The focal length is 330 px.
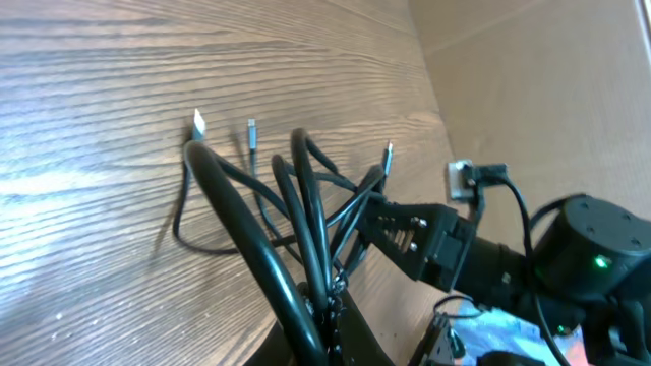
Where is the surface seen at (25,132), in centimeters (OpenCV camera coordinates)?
(-18.2, -3.1, 19.8)

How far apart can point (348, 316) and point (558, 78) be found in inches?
35.34

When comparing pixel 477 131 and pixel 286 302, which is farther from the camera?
pixel 477 131

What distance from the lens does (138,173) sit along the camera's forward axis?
0.806 ft

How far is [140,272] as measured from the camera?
232 millimetres

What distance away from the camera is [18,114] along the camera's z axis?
19.8 cm

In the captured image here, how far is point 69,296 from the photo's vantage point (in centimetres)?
19.8

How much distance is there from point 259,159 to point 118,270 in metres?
0.165

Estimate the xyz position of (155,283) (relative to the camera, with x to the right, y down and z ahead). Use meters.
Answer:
(-0.124, 0.072, 0.238)

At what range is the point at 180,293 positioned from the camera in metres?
0.250

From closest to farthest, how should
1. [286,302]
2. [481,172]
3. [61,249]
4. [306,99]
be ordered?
1. [286,302]
2. [61,249]
3. [481,172]
4. [306,99]

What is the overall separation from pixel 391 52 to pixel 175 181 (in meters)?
0.586

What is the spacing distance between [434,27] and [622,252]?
2.627 ft

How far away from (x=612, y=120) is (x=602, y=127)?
0.071 ft

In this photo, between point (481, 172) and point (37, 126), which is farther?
point (481, 172)

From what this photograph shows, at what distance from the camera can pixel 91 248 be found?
0.211m

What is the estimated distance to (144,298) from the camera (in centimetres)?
23.0

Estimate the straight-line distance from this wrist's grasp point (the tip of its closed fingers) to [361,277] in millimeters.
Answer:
360

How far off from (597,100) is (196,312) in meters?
0.882

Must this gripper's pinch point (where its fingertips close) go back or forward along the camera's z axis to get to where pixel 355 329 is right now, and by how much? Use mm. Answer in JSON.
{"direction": "back", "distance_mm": 29}

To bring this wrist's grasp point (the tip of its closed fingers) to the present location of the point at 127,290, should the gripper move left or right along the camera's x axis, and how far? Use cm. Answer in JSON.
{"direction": "left", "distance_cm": 13.4}

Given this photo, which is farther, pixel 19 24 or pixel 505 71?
pixel 505 71

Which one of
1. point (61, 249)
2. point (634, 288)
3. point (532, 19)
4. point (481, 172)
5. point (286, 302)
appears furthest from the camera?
point (532, 19)

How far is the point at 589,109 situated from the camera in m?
0.729

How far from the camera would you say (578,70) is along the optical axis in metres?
0.726

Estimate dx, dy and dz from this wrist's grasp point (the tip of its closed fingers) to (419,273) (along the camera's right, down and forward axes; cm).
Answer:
(7.5, 3.8, 16.8)

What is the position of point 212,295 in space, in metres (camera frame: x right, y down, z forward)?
(-0.094, 0.092, 0.270)
